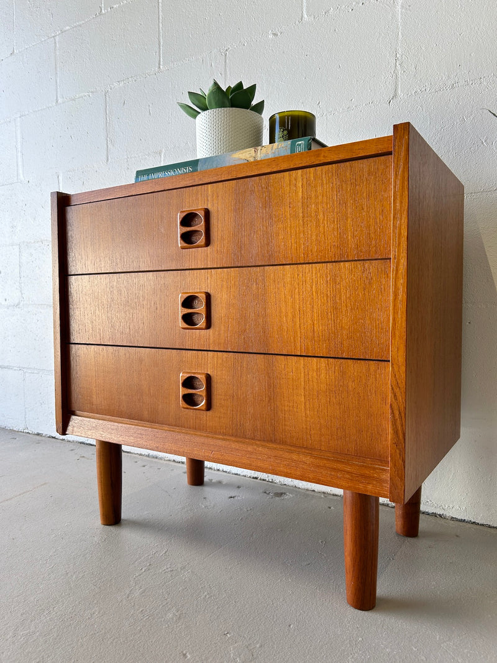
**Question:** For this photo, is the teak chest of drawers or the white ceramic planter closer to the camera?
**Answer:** The teak chest of drawers

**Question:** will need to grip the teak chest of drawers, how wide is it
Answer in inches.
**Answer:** 24.6 in

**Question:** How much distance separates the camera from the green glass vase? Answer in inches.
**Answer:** 46.7 in

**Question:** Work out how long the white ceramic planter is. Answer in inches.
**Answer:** 4.7 in

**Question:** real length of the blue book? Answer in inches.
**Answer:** 12.0 in

